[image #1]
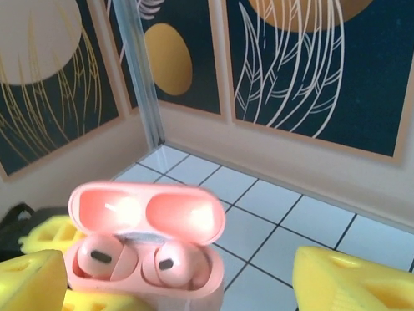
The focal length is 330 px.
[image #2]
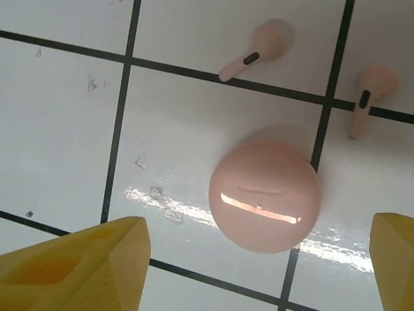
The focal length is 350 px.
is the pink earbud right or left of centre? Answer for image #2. Right.
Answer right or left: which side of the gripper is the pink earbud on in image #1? Left.
